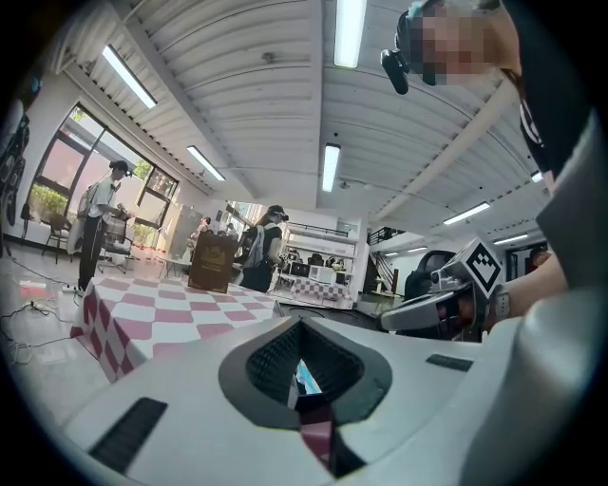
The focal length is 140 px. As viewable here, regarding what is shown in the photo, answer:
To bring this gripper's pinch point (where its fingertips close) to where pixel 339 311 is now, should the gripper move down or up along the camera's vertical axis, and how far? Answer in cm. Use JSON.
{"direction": "down", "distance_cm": 14.3}

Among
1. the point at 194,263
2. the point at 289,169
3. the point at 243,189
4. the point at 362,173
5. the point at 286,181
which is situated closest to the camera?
the point at 194,263

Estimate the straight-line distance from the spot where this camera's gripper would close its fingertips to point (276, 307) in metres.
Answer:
0.226

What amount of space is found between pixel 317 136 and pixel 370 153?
3.210 ft

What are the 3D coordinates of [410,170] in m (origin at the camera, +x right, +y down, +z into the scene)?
(1.944, -1.317, 2.103)

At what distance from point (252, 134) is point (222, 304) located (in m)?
2.729

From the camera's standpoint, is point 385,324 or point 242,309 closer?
point 385,324

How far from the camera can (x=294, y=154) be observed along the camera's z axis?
96.39 inches

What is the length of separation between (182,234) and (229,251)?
417.4cm

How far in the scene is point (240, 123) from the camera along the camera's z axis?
1.839 metres

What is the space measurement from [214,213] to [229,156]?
2.705 m

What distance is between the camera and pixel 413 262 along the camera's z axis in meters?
4.732

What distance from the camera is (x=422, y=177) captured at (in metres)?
2.032

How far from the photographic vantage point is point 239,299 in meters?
0.503

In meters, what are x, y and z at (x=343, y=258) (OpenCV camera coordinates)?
(1.114, 0.470, 3.995)

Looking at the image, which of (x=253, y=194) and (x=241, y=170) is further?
(x=253, y=194)

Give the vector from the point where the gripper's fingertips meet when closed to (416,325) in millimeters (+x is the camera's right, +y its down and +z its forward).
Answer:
(132, 50, 27)

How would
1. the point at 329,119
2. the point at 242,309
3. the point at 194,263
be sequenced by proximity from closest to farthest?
the point at 242,309 < the point at 194,263 < the point at 329,119

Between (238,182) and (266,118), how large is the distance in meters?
2.153

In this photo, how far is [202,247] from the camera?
488 mm

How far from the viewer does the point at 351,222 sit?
424.7 cm

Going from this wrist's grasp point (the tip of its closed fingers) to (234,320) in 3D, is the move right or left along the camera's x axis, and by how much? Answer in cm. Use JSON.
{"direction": "left", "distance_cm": 19.2}

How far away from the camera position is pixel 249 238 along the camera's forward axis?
131.1 cm

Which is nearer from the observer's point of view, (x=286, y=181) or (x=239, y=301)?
(x=239, y=301)

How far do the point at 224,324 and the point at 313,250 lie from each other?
12.383ft

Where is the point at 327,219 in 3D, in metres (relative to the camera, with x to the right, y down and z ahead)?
(0.697, -0.689, 4.302)

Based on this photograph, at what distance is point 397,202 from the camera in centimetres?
300.3
